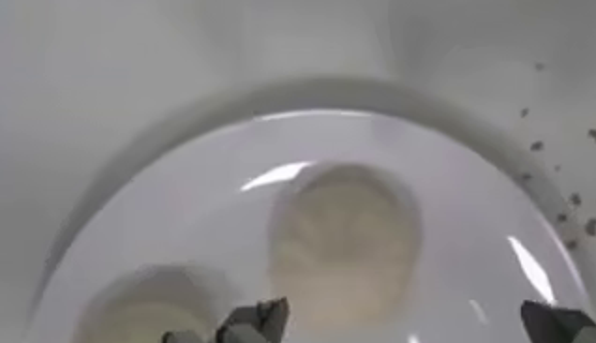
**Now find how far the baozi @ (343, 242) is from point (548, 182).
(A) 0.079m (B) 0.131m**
B

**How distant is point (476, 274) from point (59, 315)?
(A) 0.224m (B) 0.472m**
A

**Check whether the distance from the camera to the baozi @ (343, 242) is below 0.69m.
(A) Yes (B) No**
A

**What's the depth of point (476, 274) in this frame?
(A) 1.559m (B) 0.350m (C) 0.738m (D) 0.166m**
B

